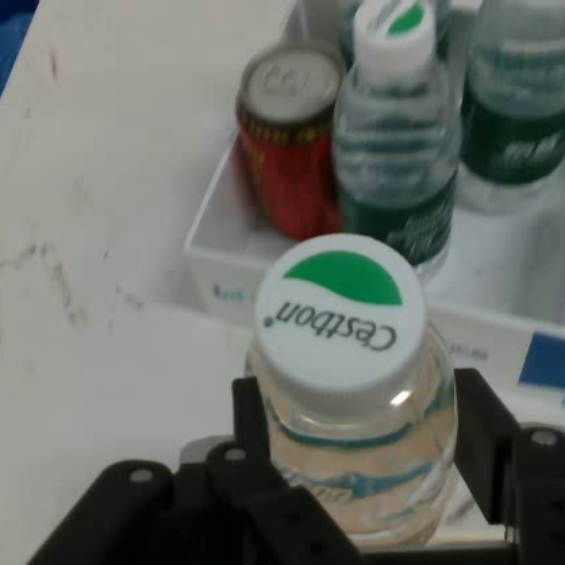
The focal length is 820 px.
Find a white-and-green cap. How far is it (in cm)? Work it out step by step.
Pixel: (339, 311)
Edge pixels: (340, 234), (340, 415)
Apparent size = 415 - 234 = 181 px
Real size: about 3.7 cm
Distance = focal length * real size / apparent size = 820 * 3.7 / 181 = 16.8 cm
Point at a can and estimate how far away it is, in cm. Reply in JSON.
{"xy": [292, 81], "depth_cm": 40.9}
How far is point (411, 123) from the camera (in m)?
0.351
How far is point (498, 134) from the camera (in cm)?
41.6
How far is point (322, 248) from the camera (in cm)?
16.8
